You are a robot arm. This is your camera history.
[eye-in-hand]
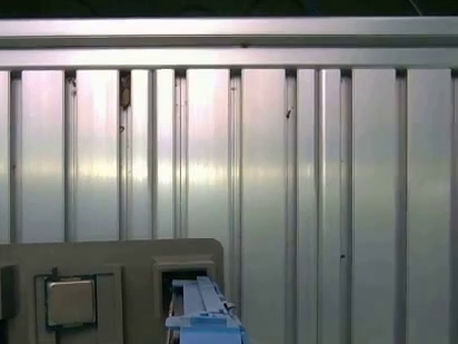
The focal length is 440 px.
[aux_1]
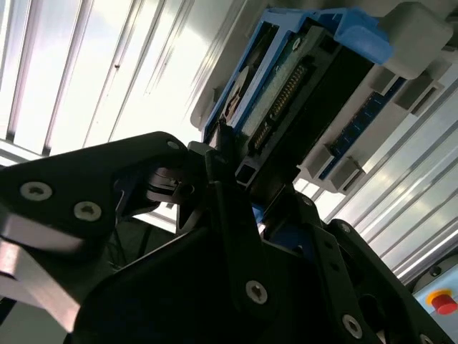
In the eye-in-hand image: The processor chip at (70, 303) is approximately 3.3 cm in width.
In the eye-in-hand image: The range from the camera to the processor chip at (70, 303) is 30.3 cm.
